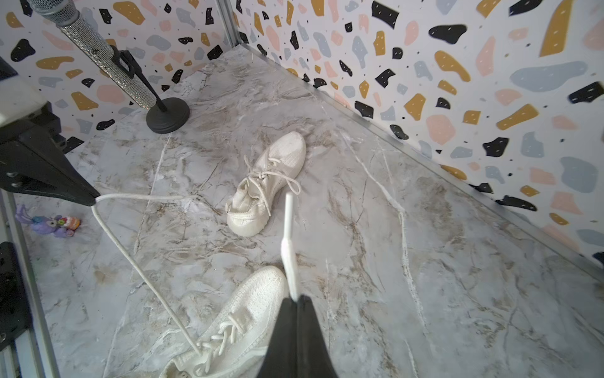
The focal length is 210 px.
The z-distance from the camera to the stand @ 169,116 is 55.5cm.
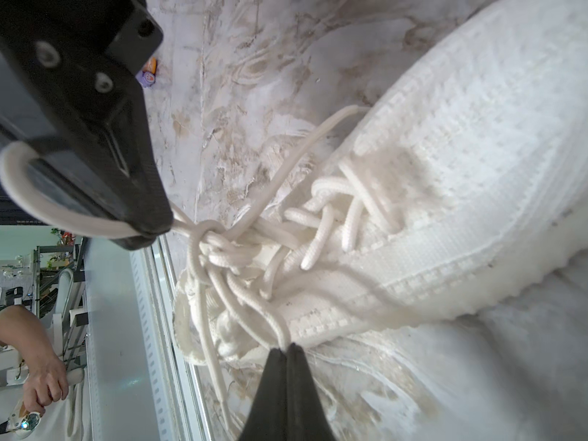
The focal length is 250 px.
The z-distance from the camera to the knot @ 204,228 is 10.0cm.
